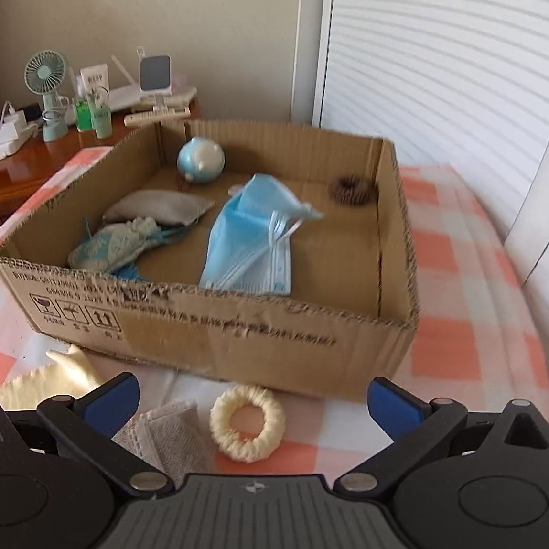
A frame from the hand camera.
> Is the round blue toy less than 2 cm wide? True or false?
false
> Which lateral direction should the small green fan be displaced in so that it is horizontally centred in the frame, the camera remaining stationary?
right
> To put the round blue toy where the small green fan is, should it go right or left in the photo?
left
